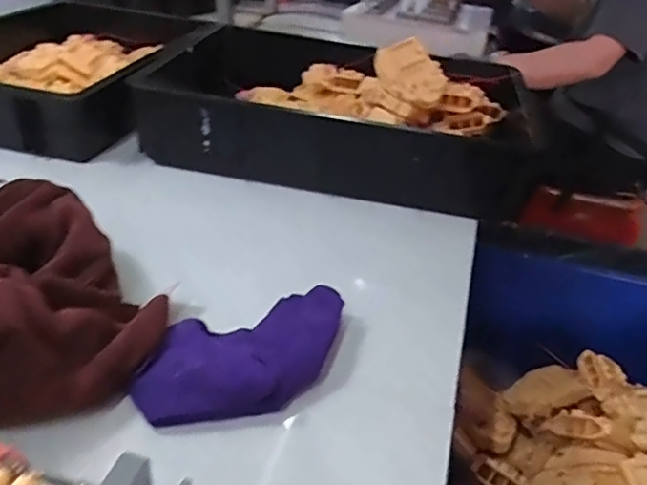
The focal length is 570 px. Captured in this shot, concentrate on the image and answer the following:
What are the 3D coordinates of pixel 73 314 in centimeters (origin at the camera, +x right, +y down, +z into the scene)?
(-18.2, 5.2, 41.8)

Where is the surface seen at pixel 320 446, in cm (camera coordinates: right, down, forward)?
(-0.2, 14.4, 40.6)

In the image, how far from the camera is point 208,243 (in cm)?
59.2

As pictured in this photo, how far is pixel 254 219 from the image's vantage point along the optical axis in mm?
640

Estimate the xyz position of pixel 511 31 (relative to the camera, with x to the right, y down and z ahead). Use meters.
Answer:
(0.618, -0.696, 1.891)

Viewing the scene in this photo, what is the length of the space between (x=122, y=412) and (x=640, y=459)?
49.3 cm

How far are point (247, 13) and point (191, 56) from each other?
0.79m

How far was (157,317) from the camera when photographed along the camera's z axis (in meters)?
0.45

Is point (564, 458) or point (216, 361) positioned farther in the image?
point (564, 458)

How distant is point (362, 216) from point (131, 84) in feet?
1.01

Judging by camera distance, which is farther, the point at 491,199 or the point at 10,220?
the point at 491,199

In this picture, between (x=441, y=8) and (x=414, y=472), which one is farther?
(x=441, y=8)

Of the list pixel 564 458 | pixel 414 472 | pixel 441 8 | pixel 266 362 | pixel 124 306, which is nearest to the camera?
pixel 414 472

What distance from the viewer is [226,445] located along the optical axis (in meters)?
0.39

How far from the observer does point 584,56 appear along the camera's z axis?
1036 millimetres

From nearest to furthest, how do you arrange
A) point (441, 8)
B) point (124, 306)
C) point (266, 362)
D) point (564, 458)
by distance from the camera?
point (266, 362) → point (124, 306) → point (564, 458) → point (441, 8)

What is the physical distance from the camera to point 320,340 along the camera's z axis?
46.2cm

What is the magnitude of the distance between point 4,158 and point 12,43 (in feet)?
1.34

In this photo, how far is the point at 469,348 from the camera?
81.5cm

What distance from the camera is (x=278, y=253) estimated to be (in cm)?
59.3

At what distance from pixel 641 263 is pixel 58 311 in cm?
122.4

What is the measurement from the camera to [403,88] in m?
0.76

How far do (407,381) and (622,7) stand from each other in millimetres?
1127
